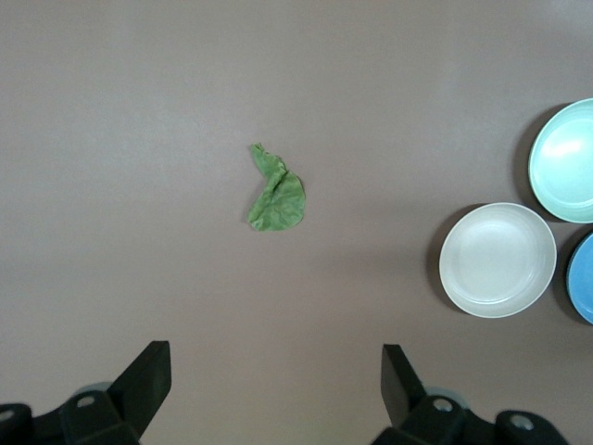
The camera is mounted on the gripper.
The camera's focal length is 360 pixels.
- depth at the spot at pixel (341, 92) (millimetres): 571
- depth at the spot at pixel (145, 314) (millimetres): 622
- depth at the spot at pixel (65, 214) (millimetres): 592
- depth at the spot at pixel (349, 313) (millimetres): 629
